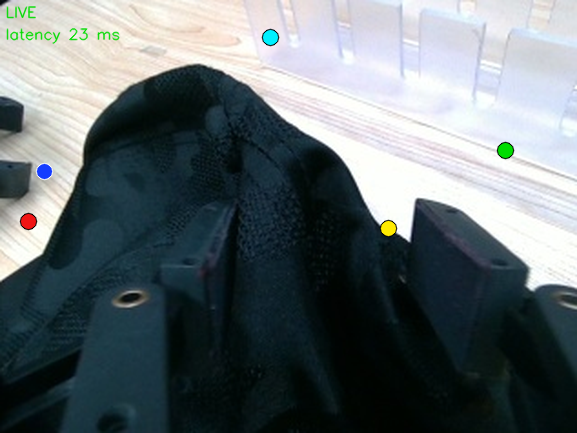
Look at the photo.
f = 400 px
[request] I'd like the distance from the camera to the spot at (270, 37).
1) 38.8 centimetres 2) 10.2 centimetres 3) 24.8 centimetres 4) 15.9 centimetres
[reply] 3
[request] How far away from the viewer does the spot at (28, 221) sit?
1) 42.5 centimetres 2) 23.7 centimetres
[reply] 2
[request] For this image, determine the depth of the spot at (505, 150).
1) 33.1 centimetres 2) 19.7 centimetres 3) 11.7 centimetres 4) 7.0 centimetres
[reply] 2
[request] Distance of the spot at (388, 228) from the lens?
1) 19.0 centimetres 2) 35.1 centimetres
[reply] 1
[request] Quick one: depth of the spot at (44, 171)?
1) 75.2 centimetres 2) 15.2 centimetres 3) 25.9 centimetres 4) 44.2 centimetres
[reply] 3
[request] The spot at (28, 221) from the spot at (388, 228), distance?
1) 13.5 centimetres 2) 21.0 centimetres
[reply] 2
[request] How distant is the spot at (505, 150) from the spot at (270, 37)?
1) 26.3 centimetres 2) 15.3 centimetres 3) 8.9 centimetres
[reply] 2
